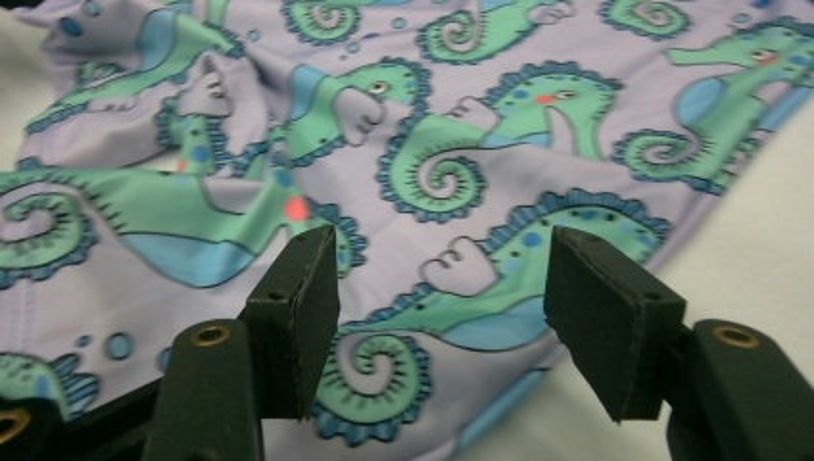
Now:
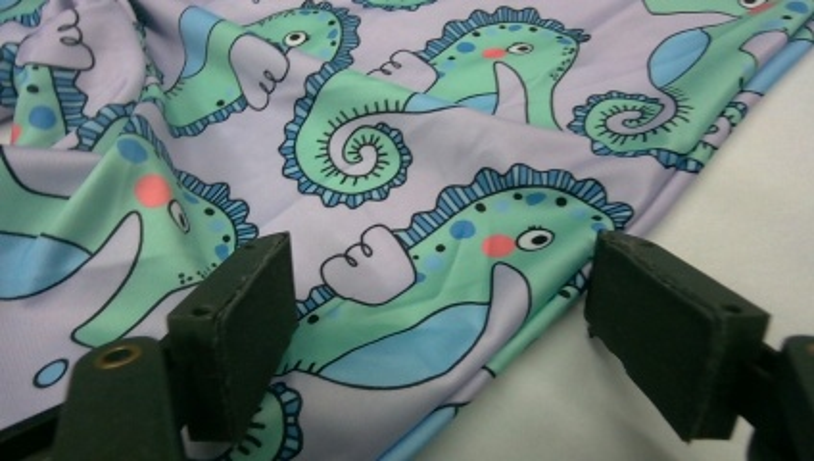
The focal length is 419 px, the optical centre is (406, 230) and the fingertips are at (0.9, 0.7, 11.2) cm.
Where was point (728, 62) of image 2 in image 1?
[741, 105]
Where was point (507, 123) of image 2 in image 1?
[563, 156]
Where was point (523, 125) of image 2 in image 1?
[575, 158]
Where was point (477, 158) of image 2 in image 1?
[539, 184]
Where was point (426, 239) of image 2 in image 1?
[502, 247]
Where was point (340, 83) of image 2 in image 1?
[430, 125]
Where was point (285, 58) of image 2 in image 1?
[379, 106]
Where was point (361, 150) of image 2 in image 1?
[443, 178]
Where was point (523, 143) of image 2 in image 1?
[577, 171]
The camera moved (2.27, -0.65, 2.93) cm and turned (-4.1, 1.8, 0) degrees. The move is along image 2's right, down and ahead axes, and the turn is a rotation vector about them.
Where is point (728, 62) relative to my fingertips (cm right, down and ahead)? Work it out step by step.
Match in image 1: (741, 105)
Lens distortion: small
With the camera's turn undone = (741, 105) rotated by (4.1, -1.8, 0) degrees = (728, 75)
Shift in y = 75 - 62 = 13 px
Pixels from centre = 75 - 230 = -155 px
Depth = (focal length * move down - pixels from centre * move ahead) / shift = (419 * (-0.65) - (-155) * 2.93) / 13 = (-272.35 - (-454.15)) / 13 = 181.8 / 13 = 14.0 cm
Right of the camera: about 10.9 cm
Down from the camera: about -5.7 cm
From the fingertips = (right, down, depth) - fingertips = (10.9, -5.7, 14.0) - (0.9, 0.7, 11.2) = (10.0, -6.4, 2.8) cm
Is that point where the fingertips would close? no
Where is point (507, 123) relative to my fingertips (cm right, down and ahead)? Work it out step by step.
Match in image 1: (563, 156)
Lens distortion: small
With the camera's turn undone = (563, 156) rotated by (4.1, -1.8, 0) degrees = (550, 126)
Shift in x = 550 - 507 = 43 px
Pixels from centre = 550 - 406 = 144 px
Depth = (focal length * move right - pixels from centre * move ahead) / shift = (419 * 2.27 - 144 * 2.93) / 43 = (951.13 - 421.92) / 43 = 529.21 / 43 = 12.3 cm
Right of the camera = (x - centre x) * depth / focal length = (507 - 406) * 12.3 / 419 = 3.0 cm
Down from the camera = (y - centre y) * depth / focal length = (123 - 230) * 12.3 / 419 = -3.1 cm
From the fingertips = (right, down, depth) - fingertips = (3.0, -3.1, 12.3) - (0.9, 0.7, 11.2) = (2.1, -3.8, 1.1) cm
Is that point where the fingertips would close? no
